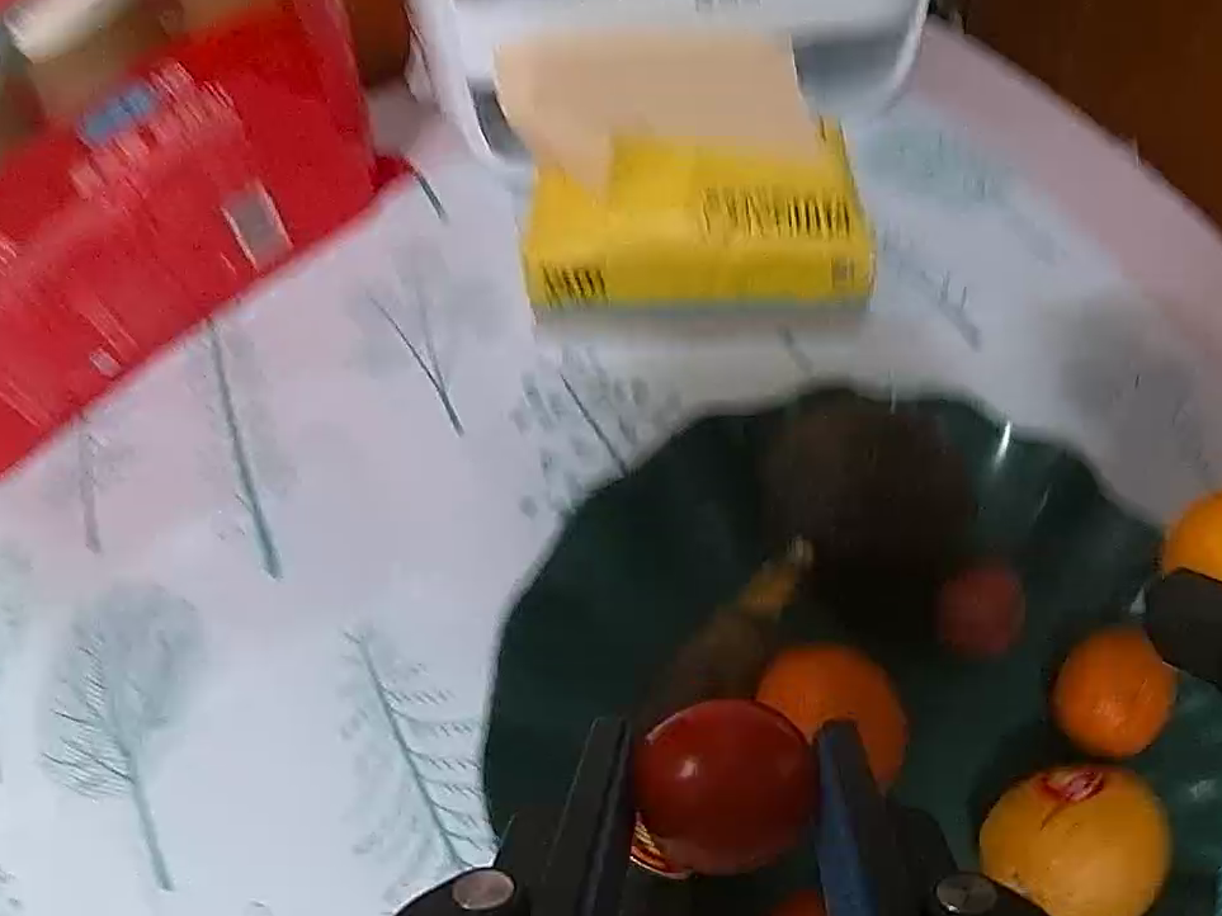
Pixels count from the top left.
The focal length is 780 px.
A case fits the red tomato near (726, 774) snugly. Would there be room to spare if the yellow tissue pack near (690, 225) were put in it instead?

no

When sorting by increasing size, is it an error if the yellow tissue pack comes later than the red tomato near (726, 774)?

no

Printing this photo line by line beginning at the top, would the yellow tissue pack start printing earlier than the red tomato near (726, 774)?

yes

